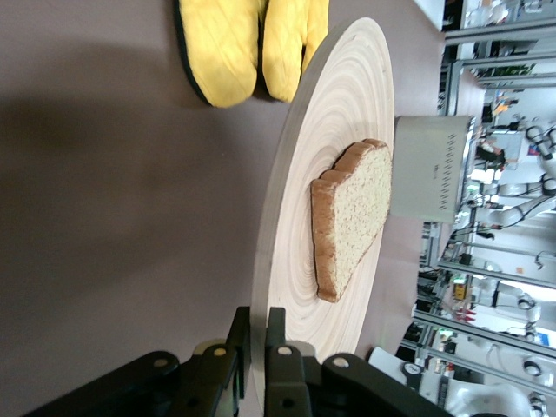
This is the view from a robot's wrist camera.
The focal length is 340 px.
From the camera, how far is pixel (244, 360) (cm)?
13.3 centimeters.
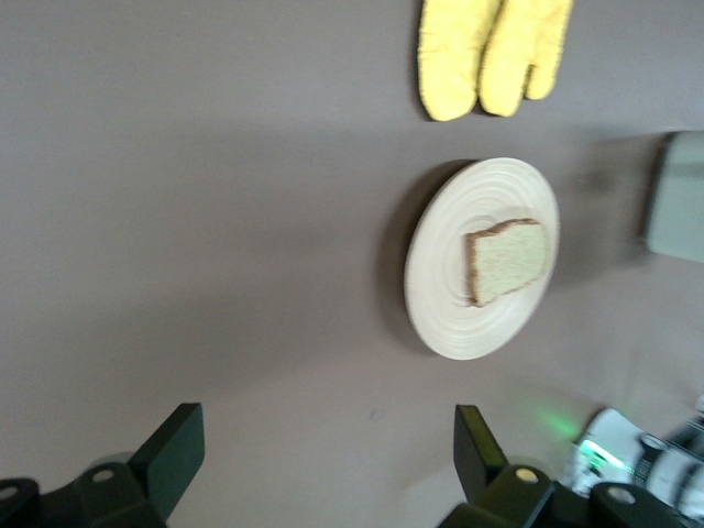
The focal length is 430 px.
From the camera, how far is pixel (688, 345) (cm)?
122.5 centimeters.
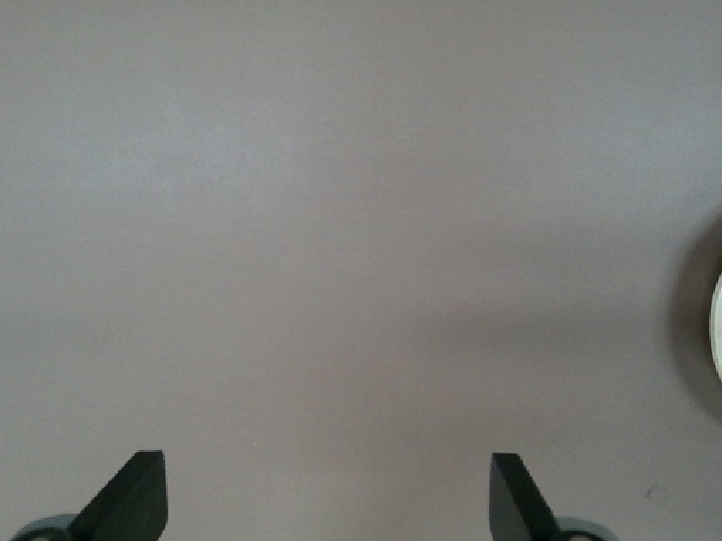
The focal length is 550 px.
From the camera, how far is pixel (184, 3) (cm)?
56.3 centimeters.
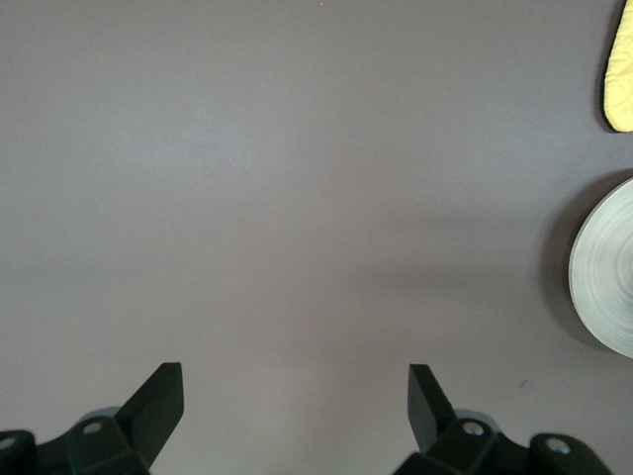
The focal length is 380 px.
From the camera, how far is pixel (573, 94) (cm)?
56.6 centimeters.
